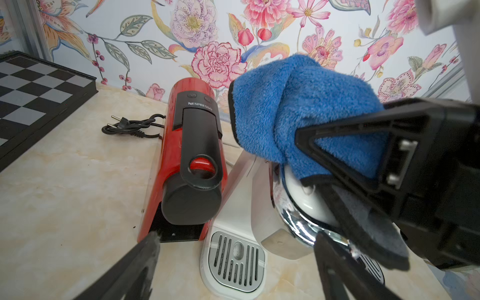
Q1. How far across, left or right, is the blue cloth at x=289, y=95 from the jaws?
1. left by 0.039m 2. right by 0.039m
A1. 2. right by 0.039m

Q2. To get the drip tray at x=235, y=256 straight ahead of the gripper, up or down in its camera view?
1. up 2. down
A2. 2. down

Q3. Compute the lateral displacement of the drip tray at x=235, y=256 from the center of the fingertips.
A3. left by 0.003m

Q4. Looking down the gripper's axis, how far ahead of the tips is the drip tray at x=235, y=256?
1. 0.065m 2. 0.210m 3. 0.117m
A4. 3. 0.117m

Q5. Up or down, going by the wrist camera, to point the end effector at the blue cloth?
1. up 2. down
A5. 1. up

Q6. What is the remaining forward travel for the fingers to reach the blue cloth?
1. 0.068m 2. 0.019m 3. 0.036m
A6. 1. 0.068m

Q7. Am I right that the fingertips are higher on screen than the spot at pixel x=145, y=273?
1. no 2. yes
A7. 2. yes

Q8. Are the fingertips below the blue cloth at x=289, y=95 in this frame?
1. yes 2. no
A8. 1. yes

